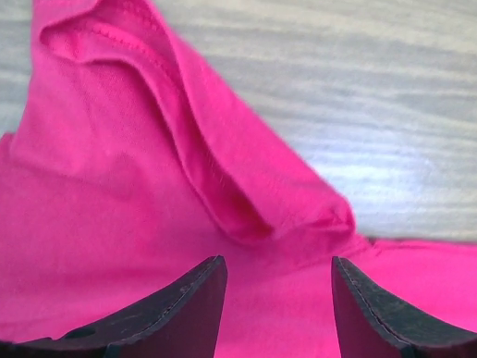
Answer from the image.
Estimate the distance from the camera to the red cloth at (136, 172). Its depth is about 16.7 cm.
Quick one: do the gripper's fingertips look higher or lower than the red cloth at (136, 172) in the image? The gripper's fingertips are lower in the image.
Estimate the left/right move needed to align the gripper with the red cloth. That's 6.6 cm to the left.
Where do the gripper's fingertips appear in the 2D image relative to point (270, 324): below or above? The gripper's fingertips appear above point (270, 324) in the 2D image.
